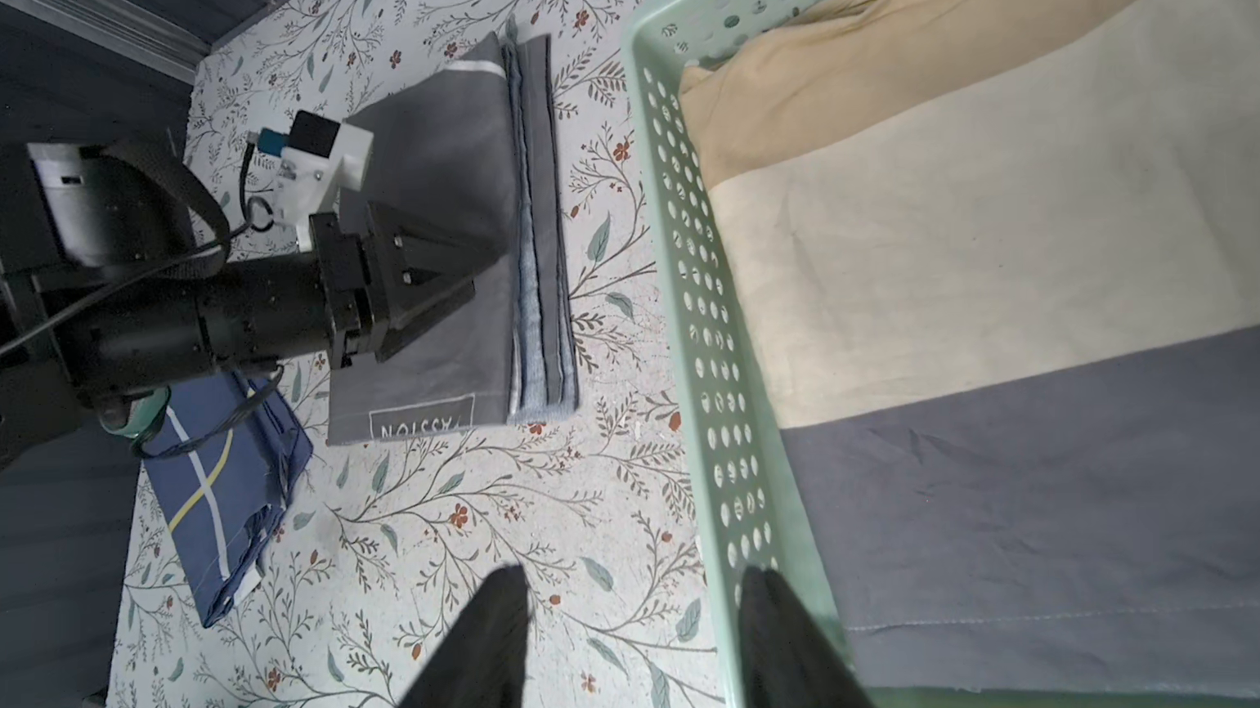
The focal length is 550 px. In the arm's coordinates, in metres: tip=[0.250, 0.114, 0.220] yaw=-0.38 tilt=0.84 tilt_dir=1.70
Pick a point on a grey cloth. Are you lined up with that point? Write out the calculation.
Grey cloth: pixel (1172, 520)
Going straight down, the gripper lands at: (826, 504)
Offset right in the image ≈ 0.111 m
Offset up in the image ≈ 0.001 m
Image right, in the arm's axes = (cos(yaw), sin(yaw)) = (cos(-0.38), sin(-0.38)) = (0.929, -0.371)
Image up, in the arm's axes = (-sin(yaw), cos(yaw)) = (0.371, 0.929)
Move = offset right × image right + offset up × image up = 0.111 × (0.929, -0.371) + 0.001 × (0.371, 0.929) = (0.103, -0.040) m
New position = tip + move = (0.250, 0.114) + (0.103, -0.040) = (0.353, 0.074) m
Length of the move = √(0.103² + (-0.040)²) = 0.110 m
Lined up (within 0.02 m)? 0.110 ≥ 0.02, so no
